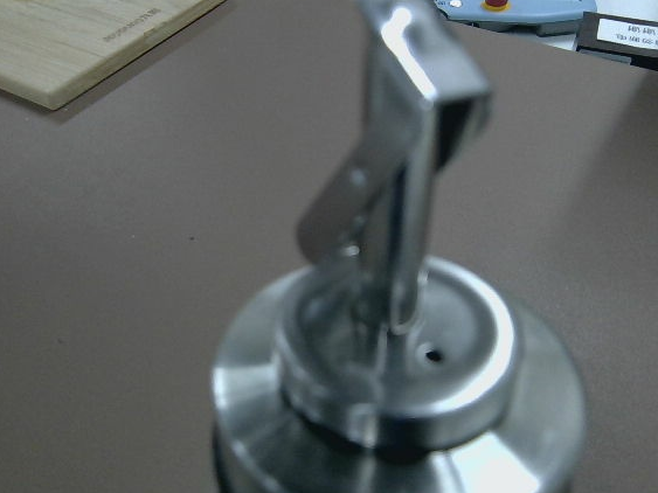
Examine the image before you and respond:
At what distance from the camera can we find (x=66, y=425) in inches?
10.19

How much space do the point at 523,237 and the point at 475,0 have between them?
488 mm

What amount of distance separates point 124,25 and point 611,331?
0.473 m

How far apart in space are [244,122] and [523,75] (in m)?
0.234

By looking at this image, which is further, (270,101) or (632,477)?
(270,101)

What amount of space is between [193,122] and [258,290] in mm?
179

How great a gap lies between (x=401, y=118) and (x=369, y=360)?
4.9cm

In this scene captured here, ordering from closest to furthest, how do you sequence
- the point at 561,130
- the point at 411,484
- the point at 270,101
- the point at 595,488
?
the point at 411,484, the point at 595,488, the point at 561,130, the point at 270,101

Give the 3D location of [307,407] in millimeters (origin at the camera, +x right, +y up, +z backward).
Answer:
(-4, -32, -107)

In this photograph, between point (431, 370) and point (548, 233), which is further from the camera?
point (548, 233)

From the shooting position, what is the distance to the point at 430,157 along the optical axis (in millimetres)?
90

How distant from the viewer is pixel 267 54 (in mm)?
488

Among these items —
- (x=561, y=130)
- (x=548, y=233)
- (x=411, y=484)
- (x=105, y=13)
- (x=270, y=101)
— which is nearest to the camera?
(x=411, y=484)

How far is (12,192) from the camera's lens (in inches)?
14.66

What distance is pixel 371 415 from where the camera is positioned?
10.2 cm

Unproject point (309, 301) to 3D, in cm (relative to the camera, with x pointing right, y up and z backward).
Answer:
(-0.5, -1.3, -12.2)

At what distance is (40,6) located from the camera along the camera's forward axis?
0.531 meters

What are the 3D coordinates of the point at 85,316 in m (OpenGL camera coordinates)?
(-0.137, -0.039, -0.301)

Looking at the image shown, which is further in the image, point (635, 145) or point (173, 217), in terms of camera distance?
point (635, 145)

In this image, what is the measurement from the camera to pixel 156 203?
361mm

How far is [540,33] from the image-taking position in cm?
68.5

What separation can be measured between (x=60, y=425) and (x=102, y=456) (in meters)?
0.029

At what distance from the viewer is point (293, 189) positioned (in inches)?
14.45
